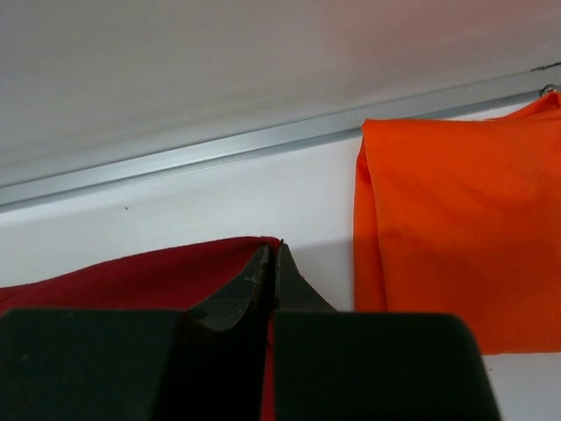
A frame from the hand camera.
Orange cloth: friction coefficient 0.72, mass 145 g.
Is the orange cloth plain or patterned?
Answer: Plain
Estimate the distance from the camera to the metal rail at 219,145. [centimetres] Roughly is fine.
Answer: 36
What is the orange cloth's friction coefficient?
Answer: The orange cloth's friction coefficient is 0.72.
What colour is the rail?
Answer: Silver grey
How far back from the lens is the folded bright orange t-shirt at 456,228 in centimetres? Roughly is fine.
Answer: 25
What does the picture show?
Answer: A dark gripper holds a piece of dark red fabric over a white surface, with a folded bright orange cloth to the right and a metal rail behind.
